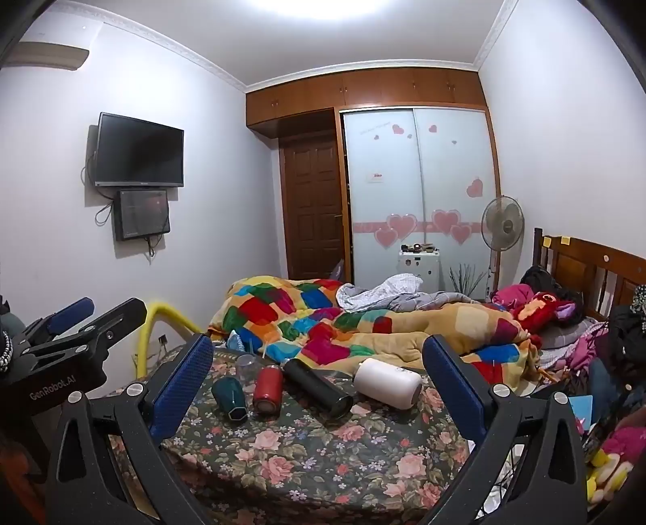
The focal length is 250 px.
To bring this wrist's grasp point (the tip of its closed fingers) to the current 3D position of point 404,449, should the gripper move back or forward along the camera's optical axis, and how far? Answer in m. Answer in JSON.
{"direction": "forward", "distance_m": 0.213}

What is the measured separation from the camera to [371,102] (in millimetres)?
2010

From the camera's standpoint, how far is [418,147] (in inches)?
79.61

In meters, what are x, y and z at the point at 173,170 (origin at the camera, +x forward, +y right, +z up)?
(1.428, -0.976, 0.666)

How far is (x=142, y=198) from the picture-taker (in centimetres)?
120.7

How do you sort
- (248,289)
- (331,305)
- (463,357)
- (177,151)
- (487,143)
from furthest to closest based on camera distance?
(487,143) → (177,151) → (331,305) → (248,289) → (463,357)

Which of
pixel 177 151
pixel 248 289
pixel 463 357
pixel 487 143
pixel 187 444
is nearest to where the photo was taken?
pixel 187 444

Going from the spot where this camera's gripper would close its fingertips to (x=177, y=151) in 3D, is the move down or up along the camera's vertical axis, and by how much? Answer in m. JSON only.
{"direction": "up", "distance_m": 0.855}

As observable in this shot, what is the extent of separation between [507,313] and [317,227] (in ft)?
8.42

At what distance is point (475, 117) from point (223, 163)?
2510mm

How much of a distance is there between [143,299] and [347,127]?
229.5 centimetres

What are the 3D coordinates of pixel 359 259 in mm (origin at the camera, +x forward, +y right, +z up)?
(2425, 438, 73)

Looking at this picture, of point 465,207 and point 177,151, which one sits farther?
point 465,207

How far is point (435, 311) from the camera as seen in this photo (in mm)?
827

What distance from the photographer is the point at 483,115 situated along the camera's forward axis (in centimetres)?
171.1

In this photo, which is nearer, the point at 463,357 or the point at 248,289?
the point at 463,357

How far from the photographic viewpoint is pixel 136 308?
12.9 centimetres

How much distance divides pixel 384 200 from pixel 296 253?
4.725 ft

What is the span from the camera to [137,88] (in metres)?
1.01

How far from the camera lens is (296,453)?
0.37m

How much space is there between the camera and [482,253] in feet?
6.59

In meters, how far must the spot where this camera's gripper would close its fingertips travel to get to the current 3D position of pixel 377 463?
0.38

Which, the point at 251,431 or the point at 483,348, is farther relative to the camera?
the point at 483,348

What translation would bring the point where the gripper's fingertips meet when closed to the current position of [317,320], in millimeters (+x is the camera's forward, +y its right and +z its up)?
(968, 8, -204)

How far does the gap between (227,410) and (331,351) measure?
48.3 centimetres

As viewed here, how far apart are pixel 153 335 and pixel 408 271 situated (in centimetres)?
197.6

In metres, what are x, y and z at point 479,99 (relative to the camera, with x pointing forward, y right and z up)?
(1.661, 1.642, 1.668)
